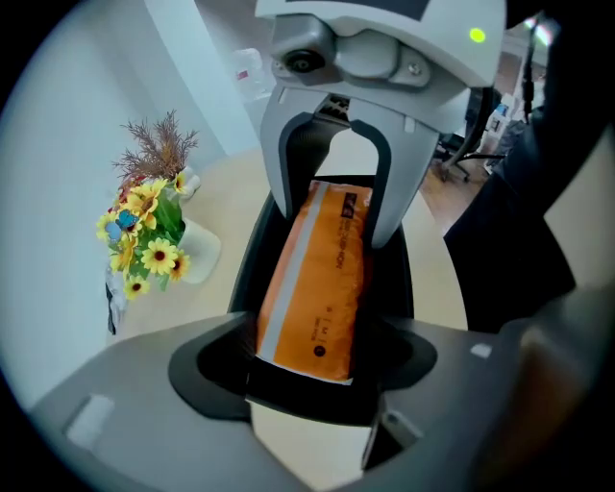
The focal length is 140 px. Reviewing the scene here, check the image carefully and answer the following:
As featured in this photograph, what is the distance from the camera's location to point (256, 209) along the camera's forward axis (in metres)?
0.280

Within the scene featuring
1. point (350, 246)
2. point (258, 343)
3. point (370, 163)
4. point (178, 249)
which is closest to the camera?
point (258, 343)

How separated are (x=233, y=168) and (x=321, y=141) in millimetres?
405

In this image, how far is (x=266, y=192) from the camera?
29.8 cm

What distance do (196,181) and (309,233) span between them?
50.2 centimetres

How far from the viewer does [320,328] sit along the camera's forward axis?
8.7 centimetres

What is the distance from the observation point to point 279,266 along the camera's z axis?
0.100 metres

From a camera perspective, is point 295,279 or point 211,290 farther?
point 211,290

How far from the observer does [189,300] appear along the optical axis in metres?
0.210

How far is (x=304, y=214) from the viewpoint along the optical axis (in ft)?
0.397

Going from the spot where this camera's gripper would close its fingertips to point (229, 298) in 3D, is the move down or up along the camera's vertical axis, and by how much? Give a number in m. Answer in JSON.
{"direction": "down", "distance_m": 0.032}

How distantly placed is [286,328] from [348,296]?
0.141 feet

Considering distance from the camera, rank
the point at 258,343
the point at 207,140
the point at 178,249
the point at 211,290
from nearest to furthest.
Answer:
1. the point at 258,343
2. the point at 178,249
3. the point at 211,290
4. the point at 207,140

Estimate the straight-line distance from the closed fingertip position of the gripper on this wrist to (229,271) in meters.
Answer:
0.181

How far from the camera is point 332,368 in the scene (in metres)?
0.074

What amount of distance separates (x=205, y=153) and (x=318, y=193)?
41.81 inches

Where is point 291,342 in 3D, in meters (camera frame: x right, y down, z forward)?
(-0.010, 0.059, 0.076)

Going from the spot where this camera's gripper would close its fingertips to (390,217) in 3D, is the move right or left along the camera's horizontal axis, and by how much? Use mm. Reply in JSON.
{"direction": "right", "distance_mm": 44}

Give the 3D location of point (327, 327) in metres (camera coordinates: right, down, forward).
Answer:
(0.011, 0.050, 0.079)

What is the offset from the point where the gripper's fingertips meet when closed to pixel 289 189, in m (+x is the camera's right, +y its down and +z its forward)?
(-0.023, -0.097, 0.003)

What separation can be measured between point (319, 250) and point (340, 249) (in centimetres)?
1.5

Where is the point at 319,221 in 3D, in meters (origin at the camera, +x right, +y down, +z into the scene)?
(0.009, -0.018, 0.115)

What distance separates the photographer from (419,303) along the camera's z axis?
0.490ft

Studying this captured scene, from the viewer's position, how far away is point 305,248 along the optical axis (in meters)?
0.113

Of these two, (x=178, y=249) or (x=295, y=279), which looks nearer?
(x=295, y=279)
